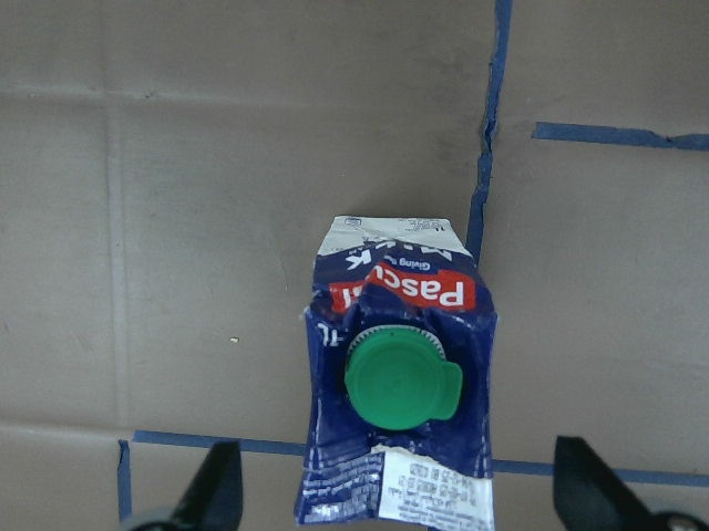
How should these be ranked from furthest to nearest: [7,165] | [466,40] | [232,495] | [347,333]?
1. [7,165]
2. [466,40]
3. [347,333]
4. [232,495]

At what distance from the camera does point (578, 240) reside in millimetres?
331

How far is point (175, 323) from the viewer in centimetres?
35.5

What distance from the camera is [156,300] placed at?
0.351 m

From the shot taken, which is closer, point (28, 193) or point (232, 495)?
point (232, 495)

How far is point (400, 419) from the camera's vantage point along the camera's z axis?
15.7cm

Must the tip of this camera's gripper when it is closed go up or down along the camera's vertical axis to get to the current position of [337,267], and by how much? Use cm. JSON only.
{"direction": "up", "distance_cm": 5.8}

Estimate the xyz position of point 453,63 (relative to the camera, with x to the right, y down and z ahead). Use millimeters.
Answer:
(58, -122, 308)

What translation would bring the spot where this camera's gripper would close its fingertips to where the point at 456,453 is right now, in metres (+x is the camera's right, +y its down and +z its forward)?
(0.020, 0.001, 0.001)

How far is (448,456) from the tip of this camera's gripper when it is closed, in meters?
0.017

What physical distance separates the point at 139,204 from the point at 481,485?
0.899ft

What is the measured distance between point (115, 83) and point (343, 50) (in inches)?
5.61

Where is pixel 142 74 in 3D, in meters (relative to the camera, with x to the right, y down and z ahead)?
(-0.131, -0.119, 0.315)

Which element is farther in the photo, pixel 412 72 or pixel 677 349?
pixel 677 349

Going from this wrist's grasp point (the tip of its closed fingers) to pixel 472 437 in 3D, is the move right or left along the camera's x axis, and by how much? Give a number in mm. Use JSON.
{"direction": "right", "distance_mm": 24}

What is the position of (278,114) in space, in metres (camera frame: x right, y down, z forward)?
(-0.048, -0.095, 0.318)

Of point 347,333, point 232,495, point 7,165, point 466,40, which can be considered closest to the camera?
point 232,495

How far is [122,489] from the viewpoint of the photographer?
0.389 metres

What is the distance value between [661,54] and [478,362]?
0.258 metres

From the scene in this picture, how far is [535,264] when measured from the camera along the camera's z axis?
33.6 cm

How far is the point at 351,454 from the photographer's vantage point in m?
0.164

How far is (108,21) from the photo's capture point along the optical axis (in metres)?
0.308

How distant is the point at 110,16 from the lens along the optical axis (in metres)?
0.307

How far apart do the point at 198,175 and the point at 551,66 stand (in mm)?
226

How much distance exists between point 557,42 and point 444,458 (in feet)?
0.838
